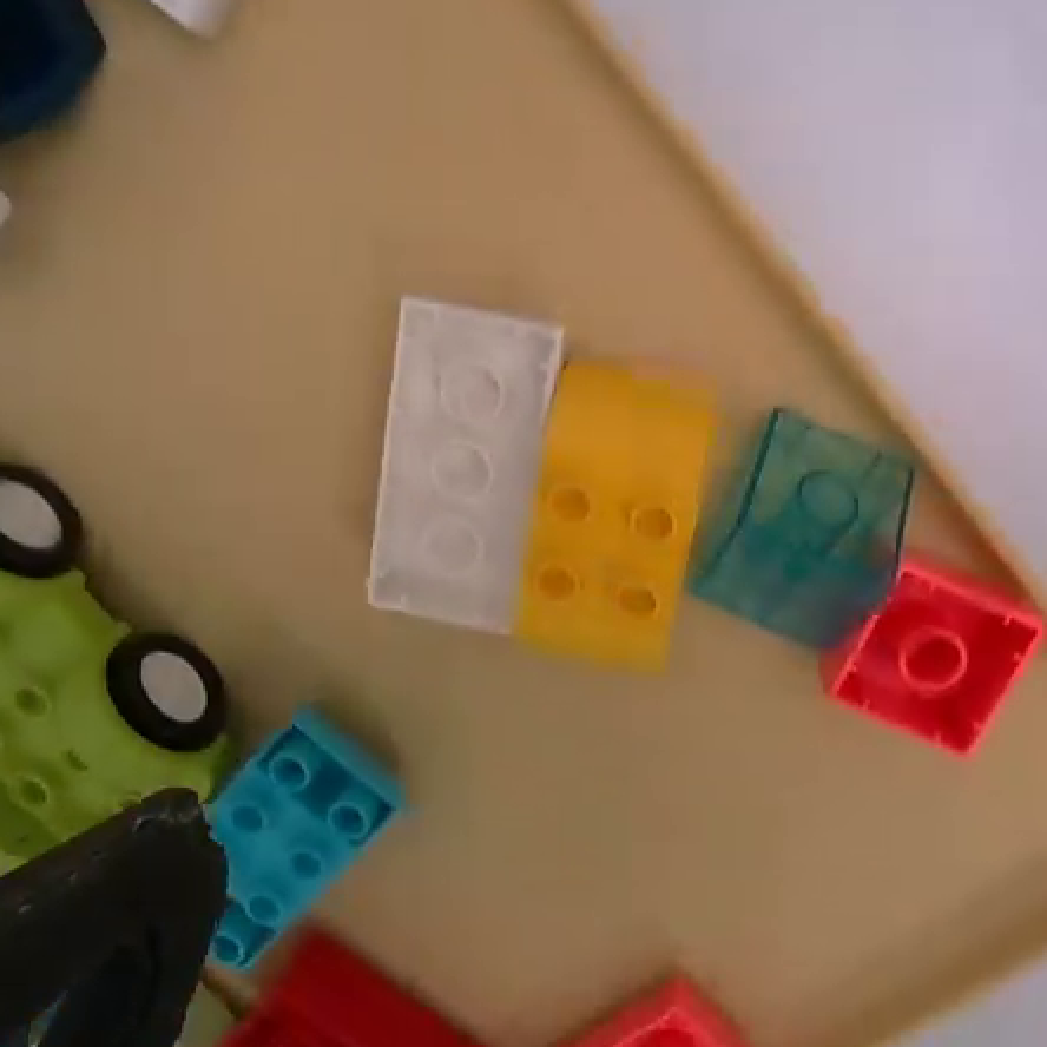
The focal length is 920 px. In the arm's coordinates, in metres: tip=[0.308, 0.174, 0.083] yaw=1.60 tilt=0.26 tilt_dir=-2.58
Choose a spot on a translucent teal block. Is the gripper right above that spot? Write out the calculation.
Translucent teal block: at (798, 555)
Spot straight below the gripper: (720, 570)
Offset right in the image ≈ 0.016 m
Offset up in the image ≈ 0.005 m
Image right, in the arm's axes = (cos(yaw), sin(yaw)) = (cos(1.60), sin(1.60)) = (-0.029, 1.000)
Image up, in the arm's axes = (-sin(yaw), cos(yaw)) = (-1.000, -0.029)
Move = offset right * image right + offset up * image up = 0.016 * (-0.029, 1.000) + 0.005 * (-1.000, -0.029) = (-0.005, 0.016) m
Target = tip + move = (0.308, 0.174) + (-0.005, 0.016) = (0.303, 0.190) m
Distance to move = sqrt((-0.005)^2 + 0.016^2) = 0.017 m
Lined up (within 0.02 m)? 0.017 < 0.02, so yes
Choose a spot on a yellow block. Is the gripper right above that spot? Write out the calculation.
Yellow block: at (628, 437)
Spot straight below the gripper: (720, 570)
Offset right in the image ≈ -0.017 m
Offset up in the image ≈ 0.030 m
Image right, in the arm's axes = (cos(yaw), sin(yaw)) = (cos(1.60), sin(1.60)) = (-0.029, 1.000)
Image up, in the arm's axes = (-sin(yaw), cos(yaw)) = (-1.000, -0.029)
Move = offset right * image right + offset up * image up = -0.017 * (-0.029, 1.000) + 0.030 * (-1.000, -0.029) = (-0.030, -0.018) m
Target = tip + move = (0.308, 0.174) + (-0.030, -0.018) = (0.278, 0.156) m
Distance to move = sqrt((-0.030)^2 + (-0.018)^2) = 0.035 m
Lined up (within 0.02 m)? 0.035 >= 0.02, so no
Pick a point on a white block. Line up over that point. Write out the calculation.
White block: at (477, 373)
Spot straight below the gripper: (720, 570)
Offset right in the image ≈ -0.048 m
Offset up in the image ≈ 0.041 m
Image right, in the arm's axes = (cos(yaw), sin(yaw)) = (cos(1.60), sin(1.60)) = (-0.029, 1.000)
Image up, in the arm's axes = (-sin(yaw), cos(yaw)) = (-1.000, -0.029)
Move = offset right * image right + offset up * image up = -0.048 * (-0.029, 1.000) + 0.041 * (-1.000, -0.029) = (-0.040, -0.049) m
Target = tip + move = (0.308, 0.174) + (-0.040, -0.049) = (0.268, 0.125) m
Distance to move = sqrt((-0.040)^2 + (-0.049)^2) = 0.063 m
Already lined up (within 0.02 m)? 0.063 >= 0.02, so no
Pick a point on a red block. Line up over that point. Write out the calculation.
Red block: at (932, 666)
Spot straight below the gripper: (720, 570)
Offset right in the image ≈ 0.043 m
Offset up in the image ≈ -0.016 m
Image right, in the arm's axes = (cos(yaw), sin(yaw)) = (cos(1.60), sin(1.60)) = (-0.029, 1.000)
Image up, in the arm's axes = (-sin(yaw), cos(yaw)) = (-1.000, -0.029)
Move = offset right * image right + offset up * image up = 0.043 * (-0.029, 1.000) + (-0.016) * (-1.000, -0.029) = (0.015, 0.043) m
Target = tip + move = (0.308, 0.174) + (0.015, 0.043) = (0.323, 0.217) m
Distance to move = sqrt(0.015^2 + 0.043^2) = 0.046 m
Already lined up (within 0.02 m)? 0.046 >= 0.02, so no
